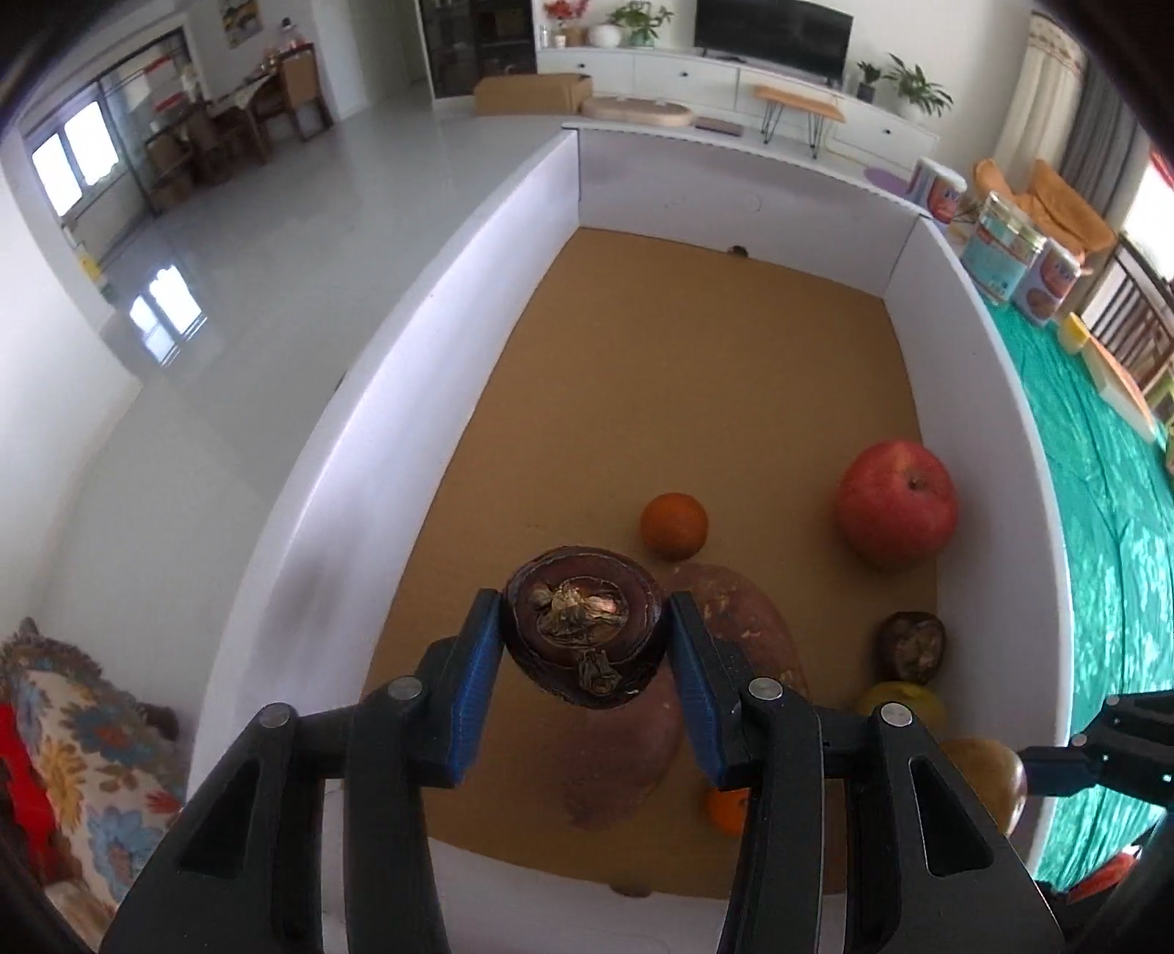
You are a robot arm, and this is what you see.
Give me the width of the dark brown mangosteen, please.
0.041 m, roughly.
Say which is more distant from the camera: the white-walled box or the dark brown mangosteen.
Looks like the white-walled box.
